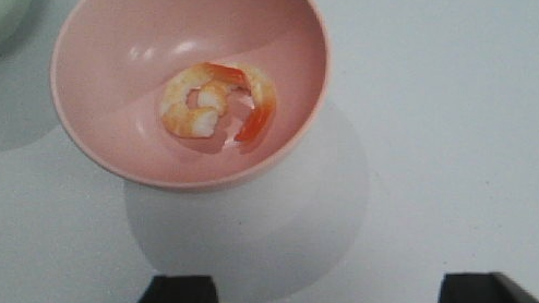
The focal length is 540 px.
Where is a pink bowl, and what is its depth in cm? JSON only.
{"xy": [180, 8], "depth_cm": 30.3}
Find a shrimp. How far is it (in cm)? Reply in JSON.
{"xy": [192, 106], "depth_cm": 30.3}
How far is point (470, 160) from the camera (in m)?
0.314
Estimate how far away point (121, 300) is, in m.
0.283
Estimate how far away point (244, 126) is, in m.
0.303
